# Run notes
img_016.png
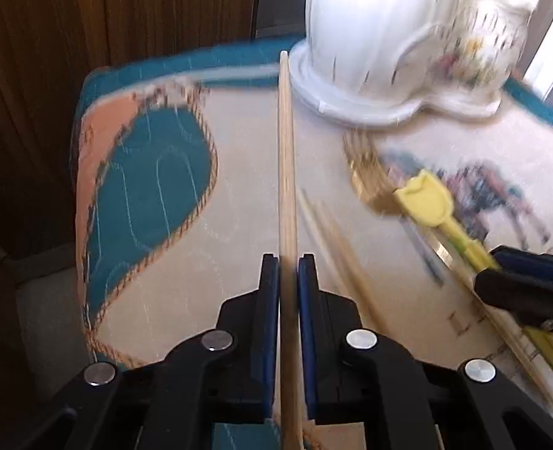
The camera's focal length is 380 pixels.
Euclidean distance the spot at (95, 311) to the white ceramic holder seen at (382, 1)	0.209 m
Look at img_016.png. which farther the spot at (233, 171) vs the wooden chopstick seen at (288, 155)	the spot at (233, 171)
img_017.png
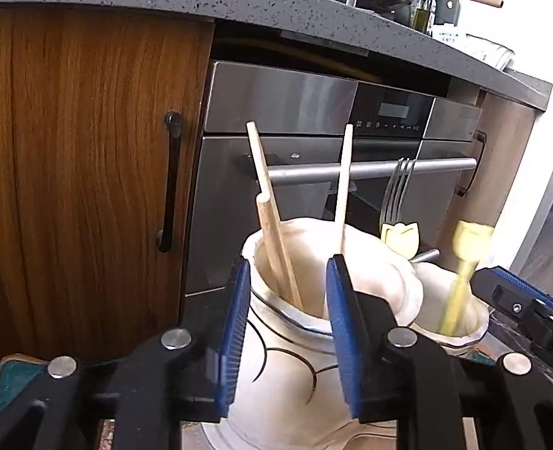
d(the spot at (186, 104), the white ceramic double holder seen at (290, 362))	0.270 m
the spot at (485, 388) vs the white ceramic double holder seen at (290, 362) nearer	the spot at (485, 388)
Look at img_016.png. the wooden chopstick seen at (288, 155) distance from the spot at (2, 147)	0.431 m
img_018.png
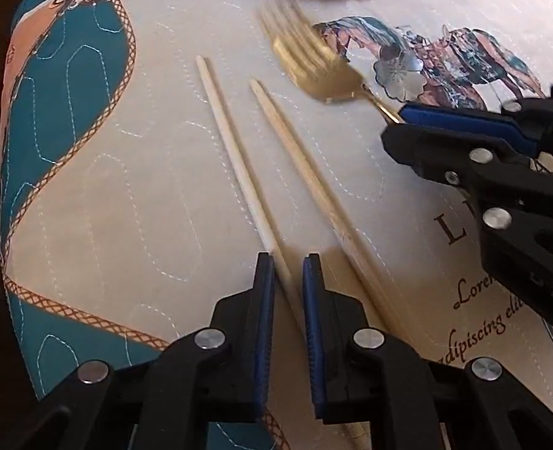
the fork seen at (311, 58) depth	0.163 m
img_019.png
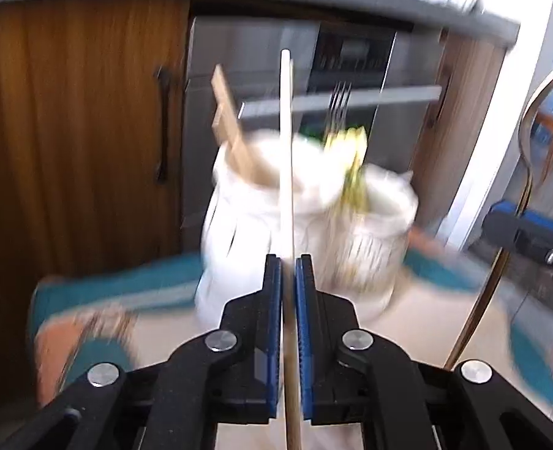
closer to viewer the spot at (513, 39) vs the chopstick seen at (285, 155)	the chopstick seen at (285, 155)
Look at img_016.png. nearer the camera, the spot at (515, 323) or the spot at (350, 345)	the spot at (350, 345)
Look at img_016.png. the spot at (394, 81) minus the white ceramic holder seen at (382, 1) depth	0.046 m
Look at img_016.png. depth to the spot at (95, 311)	0.165 m
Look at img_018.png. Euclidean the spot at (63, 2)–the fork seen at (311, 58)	0.155 m
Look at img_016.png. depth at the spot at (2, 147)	0.386 m
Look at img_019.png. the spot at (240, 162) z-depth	0.247 m
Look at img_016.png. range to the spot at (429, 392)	0.069 m
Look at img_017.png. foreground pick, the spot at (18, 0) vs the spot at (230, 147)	the spot at (18, 0)
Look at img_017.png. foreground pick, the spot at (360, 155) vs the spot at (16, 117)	the spot at (16, 117)
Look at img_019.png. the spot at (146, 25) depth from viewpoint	0.348 m
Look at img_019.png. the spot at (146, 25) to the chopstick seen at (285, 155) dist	0.306 m
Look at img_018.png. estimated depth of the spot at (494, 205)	0.094 m
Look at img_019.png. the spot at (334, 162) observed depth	0.255 m
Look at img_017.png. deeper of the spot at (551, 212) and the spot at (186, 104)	the spot at (551, 212)
